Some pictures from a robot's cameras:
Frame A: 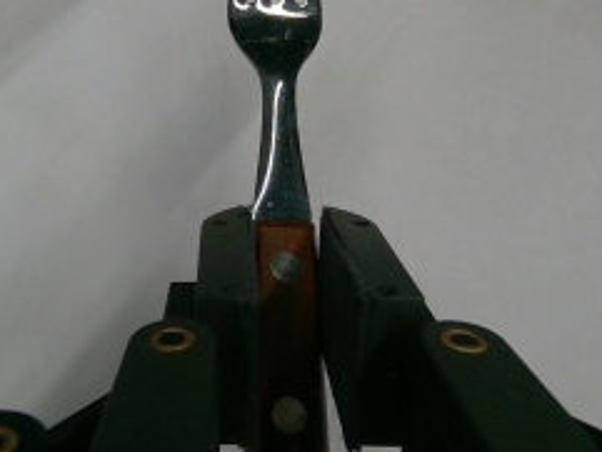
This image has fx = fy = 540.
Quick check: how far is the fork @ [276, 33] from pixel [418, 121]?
86 mm
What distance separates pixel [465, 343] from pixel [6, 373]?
113 mm
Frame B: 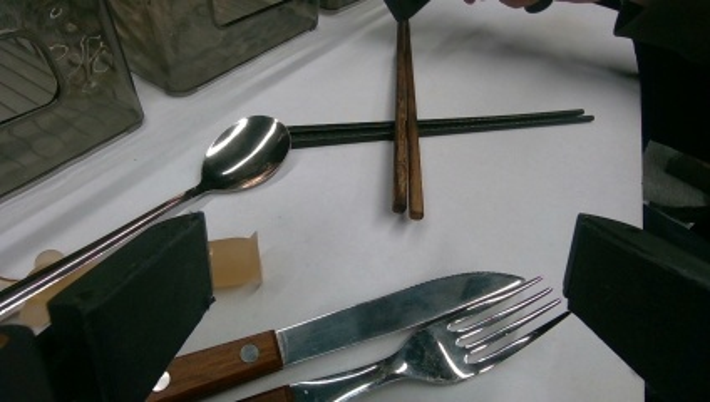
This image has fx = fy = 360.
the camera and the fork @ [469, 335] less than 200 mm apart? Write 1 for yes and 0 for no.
1
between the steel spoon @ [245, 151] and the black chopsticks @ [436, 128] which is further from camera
the black chopsticks
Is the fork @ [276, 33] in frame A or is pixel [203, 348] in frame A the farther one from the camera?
the fork @ [276, 33] in frame A
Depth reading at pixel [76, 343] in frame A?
136 mm
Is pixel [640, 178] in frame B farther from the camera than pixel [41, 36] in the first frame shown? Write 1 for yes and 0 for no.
1
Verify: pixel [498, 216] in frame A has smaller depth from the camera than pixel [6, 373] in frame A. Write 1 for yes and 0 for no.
0
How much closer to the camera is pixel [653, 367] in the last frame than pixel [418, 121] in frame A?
127 mm
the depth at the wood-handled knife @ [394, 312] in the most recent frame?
140 mm
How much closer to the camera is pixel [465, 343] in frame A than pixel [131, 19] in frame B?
117 mm
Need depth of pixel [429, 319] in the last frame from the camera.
140 mm
